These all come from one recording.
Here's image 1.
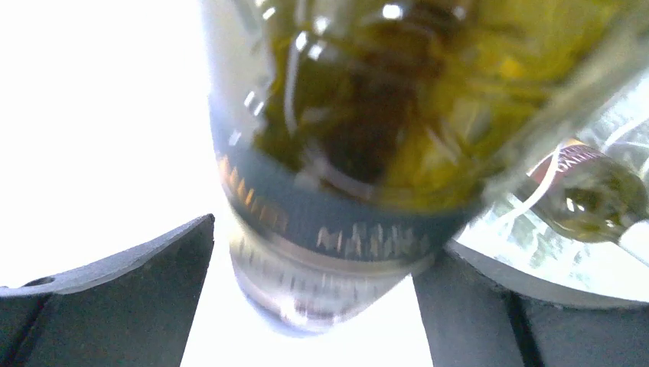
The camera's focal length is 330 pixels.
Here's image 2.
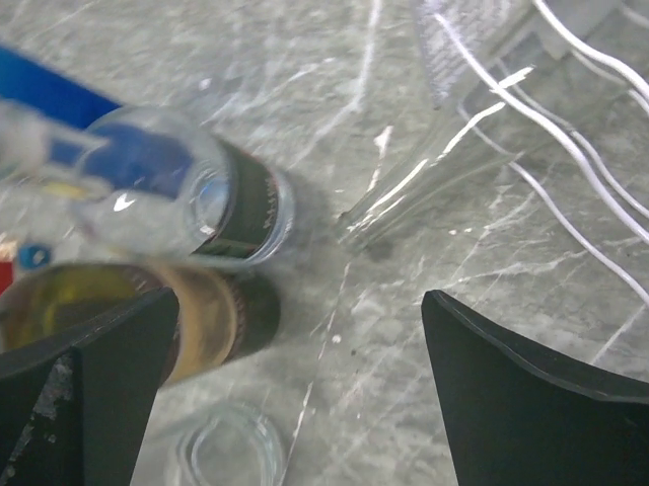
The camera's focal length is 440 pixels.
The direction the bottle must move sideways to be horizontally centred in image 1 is left.
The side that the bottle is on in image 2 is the left.
